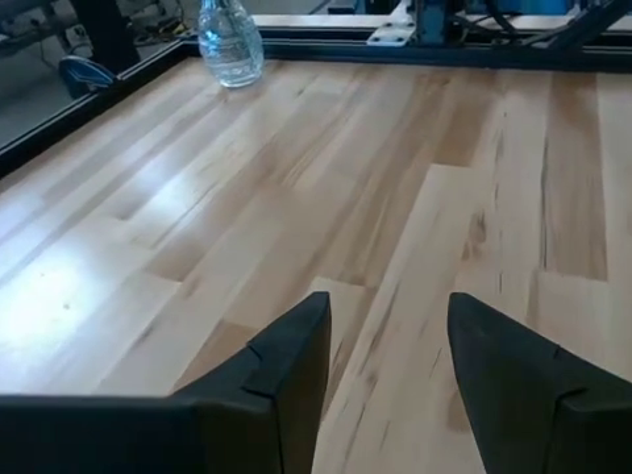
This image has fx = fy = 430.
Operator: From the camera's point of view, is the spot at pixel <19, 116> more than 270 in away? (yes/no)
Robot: No.
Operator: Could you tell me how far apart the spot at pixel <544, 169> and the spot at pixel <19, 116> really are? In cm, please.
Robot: Approx. 340.0 cm.
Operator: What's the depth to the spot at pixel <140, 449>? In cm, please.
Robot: Approx. 3.7 cm.
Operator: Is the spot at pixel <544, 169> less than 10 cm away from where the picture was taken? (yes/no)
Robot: No.
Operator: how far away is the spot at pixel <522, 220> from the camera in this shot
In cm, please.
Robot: Approx. 28.5 cm.
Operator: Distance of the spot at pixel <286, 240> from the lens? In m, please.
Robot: Approx. 0.312 m.
